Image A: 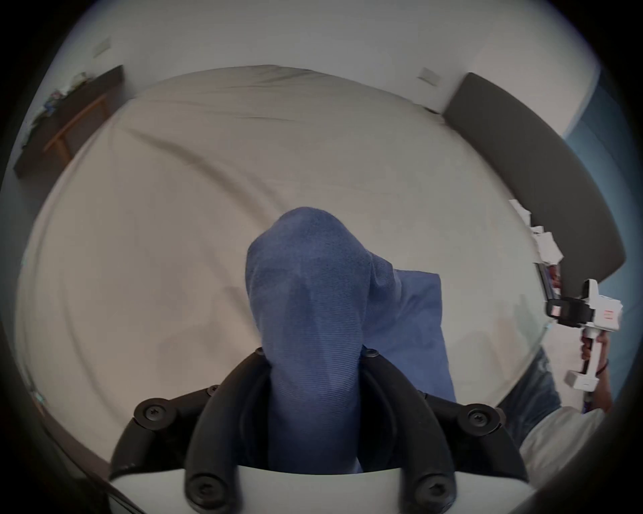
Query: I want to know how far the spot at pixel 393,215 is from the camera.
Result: 28.3 cm.
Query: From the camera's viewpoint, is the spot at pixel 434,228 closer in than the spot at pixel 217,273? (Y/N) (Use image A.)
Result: N.
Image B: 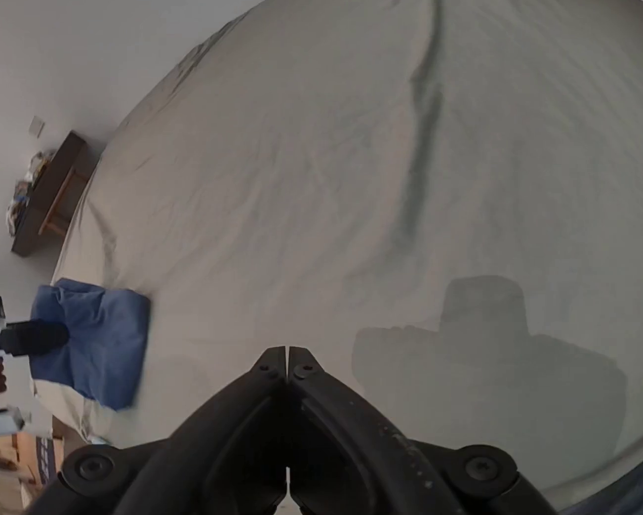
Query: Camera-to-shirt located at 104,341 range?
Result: 29.4 cm.
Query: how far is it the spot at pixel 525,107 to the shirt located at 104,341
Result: 54.6 cm.
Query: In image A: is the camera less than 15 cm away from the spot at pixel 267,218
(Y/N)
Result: N.
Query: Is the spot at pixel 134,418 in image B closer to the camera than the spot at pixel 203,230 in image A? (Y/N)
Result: N.
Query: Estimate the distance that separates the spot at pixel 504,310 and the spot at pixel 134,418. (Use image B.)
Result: 39.2 cm.
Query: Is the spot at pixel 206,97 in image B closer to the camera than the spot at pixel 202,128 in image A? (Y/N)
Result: N.
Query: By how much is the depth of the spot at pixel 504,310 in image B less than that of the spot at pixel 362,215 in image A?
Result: 11.4 cm.
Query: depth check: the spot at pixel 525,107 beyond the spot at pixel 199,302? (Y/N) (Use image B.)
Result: N.
